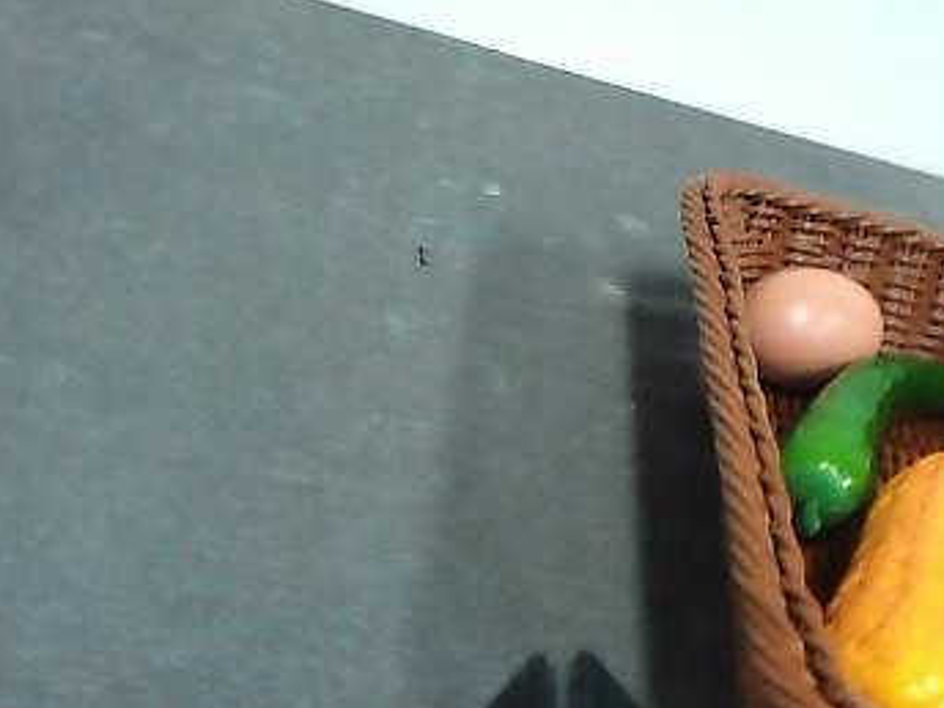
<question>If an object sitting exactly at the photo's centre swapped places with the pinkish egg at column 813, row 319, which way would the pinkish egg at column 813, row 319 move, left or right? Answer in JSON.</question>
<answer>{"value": "left"}</answer>
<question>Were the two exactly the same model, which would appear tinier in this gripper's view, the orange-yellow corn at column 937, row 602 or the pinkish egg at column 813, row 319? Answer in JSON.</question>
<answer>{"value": "the pinkish egg"}</answer>
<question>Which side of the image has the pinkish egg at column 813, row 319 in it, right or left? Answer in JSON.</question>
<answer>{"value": "right"}</answer>
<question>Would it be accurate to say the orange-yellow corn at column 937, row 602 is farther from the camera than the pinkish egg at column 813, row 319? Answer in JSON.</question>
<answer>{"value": "no"}</answer>
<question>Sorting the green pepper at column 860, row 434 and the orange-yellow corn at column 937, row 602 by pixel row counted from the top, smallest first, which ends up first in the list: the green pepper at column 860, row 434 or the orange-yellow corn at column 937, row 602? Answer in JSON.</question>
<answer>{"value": "the green pepper"}</answer>
